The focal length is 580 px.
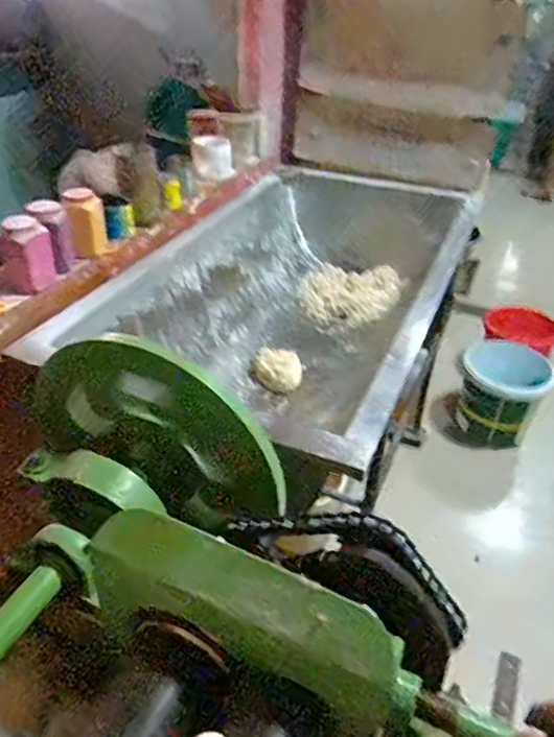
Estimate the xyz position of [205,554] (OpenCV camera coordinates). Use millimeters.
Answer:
(-73, 191, 596)

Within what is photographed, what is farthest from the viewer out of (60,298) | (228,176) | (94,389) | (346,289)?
(346,289)

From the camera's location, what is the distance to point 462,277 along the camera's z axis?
2.008 m

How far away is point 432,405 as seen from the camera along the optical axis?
2215 millimetres

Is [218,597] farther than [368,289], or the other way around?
[368,289]

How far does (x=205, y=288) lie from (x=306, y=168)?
28.16 inches

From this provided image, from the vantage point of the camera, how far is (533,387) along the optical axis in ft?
6.724

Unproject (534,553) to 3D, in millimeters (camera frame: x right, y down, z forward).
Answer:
(907, 653, 2055)

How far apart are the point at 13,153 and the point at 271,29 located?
991mm

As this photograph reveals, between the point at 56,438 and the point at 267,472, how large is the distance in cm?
35.7

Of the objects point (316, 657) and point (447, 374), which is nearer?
point (316, 657)

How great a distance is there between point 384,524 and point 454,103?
172.4cm

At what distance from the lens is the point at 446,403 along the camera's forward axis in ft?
7.302

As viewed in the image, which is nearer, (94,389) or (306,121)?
(94,389)

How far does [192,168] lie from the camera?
174.7cm

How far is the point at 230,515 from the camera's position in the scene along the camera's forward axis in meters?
0.937

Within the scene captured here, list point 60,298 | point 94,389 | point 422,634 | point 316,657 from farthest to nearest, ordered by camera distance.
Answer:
point 60,298, point 94,389, point 422,634, point 316,657

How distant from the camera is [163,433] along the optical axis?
0.913 m

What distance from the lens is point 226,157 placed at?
1769 mm

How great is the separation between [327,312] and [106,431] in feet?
3.818

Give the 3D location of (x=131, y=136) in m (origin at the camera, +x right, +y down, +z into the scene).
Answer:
(-0.503, -0.802, 2.013)

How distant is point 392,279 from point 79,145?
1190 mm

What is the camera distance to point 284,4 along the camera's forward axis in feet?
5.865
